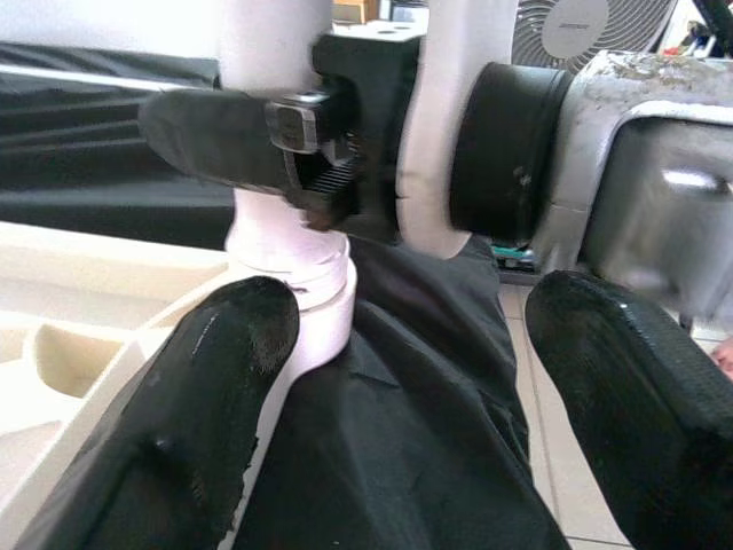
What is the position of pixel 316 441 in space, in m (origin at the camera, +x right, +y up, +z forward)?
(-0.023, -0.070, 0.197)

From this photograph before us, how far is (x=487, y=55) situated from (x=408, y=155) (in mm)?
27

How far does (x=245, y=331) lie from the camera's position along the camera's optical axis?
75 mm

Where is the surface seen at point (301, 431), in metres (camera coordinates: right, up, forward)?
(-0.030, -0.066, 0.200)

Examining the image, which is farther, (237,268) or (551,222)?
(237,268)

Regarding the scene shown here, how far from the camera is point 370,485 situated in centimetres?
18.5

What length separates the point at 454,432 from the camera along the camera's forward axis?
210 mm

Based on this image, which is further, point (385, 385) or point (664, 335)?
point (385, 385)

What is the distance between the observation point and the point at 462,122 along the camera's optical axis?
9.8 cm

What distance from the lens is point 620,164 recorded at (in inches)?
3.62

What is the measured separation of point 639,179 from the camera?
89 millimetres

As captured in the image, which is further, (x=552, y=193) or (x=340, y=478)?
(x=340, y=478)

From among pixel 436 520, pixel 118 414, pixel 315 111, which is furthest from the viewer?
pixel 436 520

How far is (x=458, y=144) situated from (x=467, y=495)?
148 millimetres

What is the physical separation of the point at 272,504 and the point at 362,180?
133 mm

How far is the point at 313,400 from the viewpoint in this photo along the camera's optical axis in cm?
21.4

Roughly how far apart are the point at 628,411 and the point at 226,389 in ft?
0.189

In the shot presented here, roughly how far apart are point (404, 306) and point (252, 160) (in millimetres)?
174

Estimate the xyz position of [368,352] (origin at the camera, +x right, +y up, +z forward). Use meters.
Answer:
(-0.002, -0.039, 0.243)

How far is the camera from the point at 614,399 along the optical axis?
2.71 inches

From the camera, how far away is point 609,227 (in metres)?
0.096

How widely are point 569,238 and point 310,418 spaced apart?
0.143m

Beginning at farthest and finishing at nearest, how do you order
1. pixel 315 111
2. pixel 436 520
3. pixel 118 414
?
pixel 436 520
pixel 315 111
pixel 118 414
